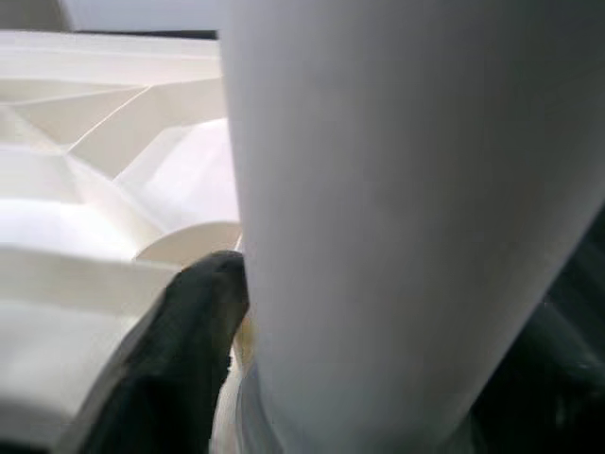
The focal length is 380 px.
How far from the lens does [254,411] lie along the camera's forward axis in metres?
0.074

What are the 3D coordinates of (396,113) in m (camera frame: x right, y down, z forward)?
(0.010, -0.012, 0.040)

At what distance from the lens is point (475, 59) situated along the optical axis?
0.037 meters

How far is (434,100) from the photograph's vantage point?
0.128 ft

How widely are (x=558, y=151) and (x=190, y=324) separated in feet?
0.183

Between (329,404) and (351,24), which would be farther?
(329,404)

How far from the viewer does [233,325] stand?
72 mm

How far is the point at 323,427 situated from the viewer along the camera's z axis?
0.200 ft

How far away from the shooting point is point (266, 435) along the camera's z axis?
7.3cm

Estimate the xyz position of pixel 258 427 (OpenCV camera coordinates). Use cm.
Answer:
(-0.8, 3.9, 7.3)

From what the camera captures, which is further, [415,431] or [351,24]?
[415,431]

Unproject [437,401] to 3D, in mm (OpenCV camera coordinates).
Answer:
(20, 26, 56)

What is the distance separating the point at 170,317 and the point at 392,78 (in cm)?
4.9

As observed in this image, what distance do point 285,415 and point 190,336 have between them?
0.022 m

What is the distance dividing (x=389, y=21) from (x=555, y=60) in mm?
16

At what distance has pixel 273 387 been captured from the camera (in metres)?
0.066

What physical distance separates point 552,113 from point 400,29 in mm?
18

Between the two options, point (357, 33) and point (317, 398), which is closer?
point (357, 33)

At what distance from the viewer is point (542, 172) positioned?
1.65 inches

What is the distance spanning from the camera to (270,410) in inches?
2.76
